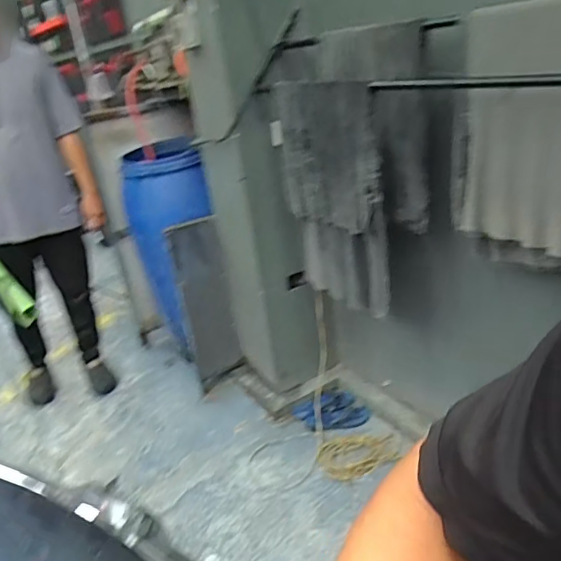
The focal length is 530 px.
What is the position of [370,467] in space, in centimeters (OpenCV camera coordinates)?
(28.9, 60.4, 169.4)

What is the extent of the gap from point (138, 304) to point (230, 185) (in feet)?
2.90

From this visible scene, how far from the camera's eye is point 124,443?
197.8 cm

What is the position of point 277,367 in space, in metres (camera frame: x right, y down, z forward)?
(-0.010, 0.342, 2.063)

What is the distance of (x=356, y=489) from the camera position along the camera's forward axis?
1634 mm

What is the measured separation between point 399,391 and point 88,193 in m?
1.41

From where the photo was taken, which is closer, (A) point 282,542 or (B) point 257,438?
(A) point 282,542

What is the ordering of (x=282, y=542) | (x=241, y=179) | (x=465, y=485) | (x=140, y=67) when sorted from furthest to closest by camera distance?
(x=140, y=67) > (x=241, y=179) > (x=282, y=542) > (x=465, y=485)

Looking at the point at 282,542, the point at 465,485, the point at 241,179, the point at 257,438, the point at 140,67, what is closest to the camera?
the point at 465,485

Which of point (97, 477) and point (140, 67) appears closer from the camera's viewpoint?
point (97, 477)

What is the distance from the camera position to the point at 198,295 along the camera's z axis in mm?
2031

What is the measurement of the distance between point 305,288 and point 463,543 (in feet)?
5.26

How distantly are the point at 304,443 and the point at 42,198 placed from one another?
4.281ft

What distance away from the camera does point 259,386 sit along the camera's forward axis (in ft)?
6.89

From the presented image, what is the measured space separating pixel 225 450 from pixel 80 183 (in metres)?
1.16

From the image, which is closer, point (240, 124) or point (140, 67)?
point (240, 124)

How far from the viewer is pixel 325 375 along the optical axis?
80.50 inches

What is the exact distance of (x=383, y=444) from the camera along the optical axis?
5.736 ft

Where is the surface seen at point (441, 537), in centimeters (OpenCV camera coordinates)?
(9.7, 15.5, 31.3)

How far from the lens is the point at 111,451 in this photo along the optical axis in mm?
1936

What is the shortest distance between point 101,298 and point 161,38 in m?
1.41

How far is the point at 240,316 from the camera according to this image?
6.670 feet

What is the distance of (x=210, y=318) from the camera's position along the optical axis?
2061 mm
